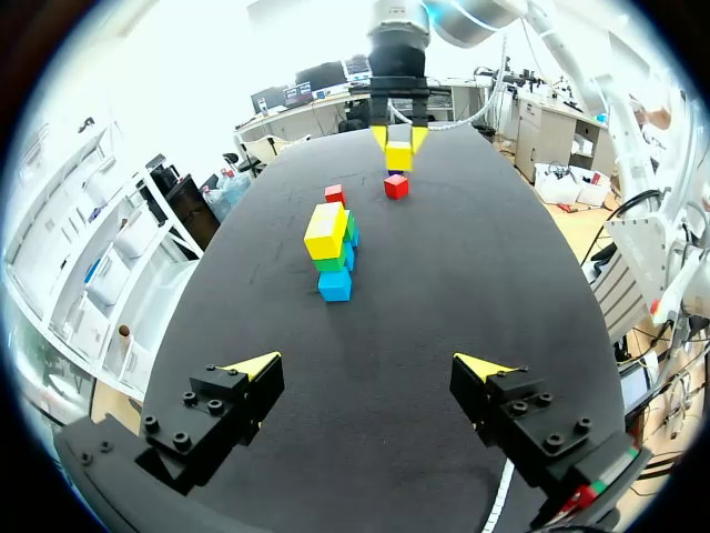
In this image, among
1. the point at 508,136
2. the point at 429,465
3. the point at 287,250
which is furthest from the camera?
the point at 508,136

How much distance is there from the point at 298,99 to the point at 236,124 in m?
0.954

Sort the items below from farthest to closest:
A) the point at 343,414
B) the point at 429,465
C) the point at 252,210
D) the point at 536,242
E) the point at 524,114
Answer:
the point at 524,114 > the point at 252,210 > the point at 536,242 > the point at 343,414 > the point at 429,465

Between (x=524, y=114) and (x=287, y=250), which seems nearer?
(x=287, y=250)

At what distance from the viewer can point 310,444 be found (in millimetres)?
175

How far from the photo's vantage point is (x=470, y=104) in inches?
82.38

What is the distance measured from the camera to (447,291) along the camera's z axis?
0.259 m

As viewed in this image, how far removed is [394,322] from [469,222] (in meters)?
0.197

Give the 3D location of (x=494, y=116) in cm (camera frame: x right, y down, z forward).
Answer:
(140.1, -170.5, 184.6)

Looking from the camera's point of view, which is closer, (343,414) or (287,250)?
(343,414)

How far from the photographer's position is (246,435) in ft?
0.203

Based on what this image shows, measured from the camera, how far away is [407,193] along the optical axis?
0.399 m

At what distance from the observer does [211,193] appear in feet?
5.504

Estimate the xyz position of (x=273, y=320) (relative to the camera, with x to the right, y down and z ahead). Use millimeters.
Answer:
(-118, 61, 278)

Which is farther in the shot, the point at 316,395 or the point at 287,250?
the point at 287,250

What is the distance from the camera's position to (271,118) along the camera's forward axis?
80.30 inches

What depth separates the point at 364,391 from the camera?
20.5 centimetres

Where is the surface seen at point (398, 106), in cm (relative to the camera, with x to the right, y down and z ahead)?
(38.6, -195.0, 222.8)

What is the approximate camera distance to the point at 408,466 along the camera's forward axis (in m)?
0.149

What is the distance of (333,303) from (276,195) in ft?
1.152

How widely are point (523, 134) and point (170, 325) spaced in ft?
8.059

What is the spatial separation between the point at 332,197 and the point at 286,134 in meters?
3.315

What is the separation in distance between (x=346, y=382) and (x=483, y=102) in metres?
2.942
